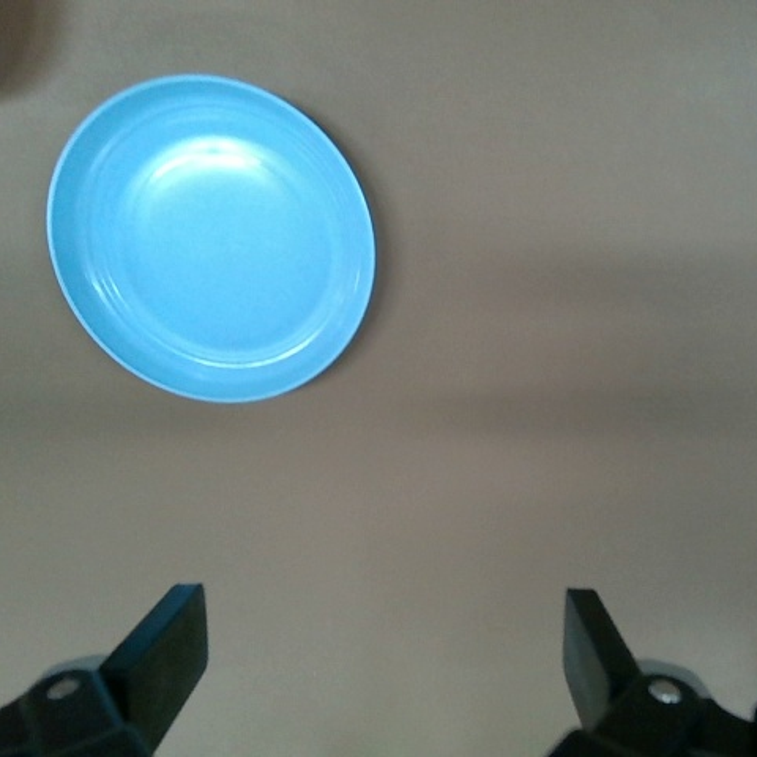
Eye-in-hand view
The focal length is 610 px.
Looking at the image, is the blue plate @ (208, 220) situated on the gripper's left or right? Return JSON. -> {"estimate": "left"}
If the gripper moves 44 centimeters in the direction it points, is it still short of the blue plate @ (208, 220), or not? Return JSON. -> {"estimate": false}
